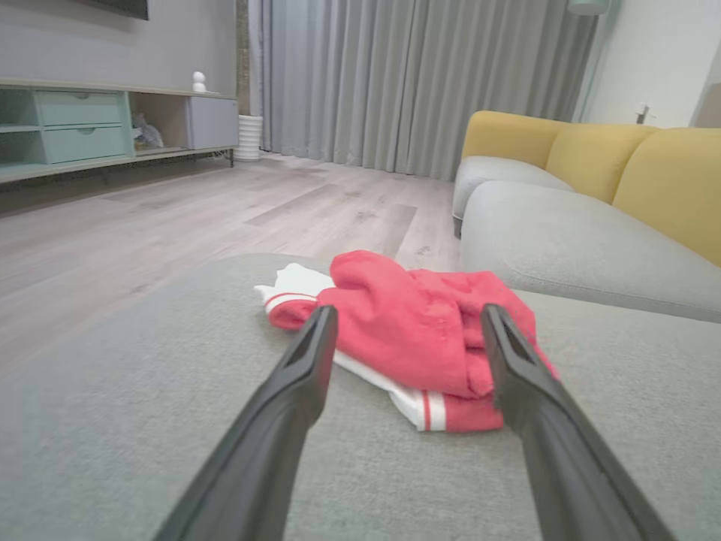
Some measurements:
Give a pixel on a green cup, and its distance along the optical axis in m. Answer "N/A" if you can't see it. N/A
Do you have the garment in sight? yes
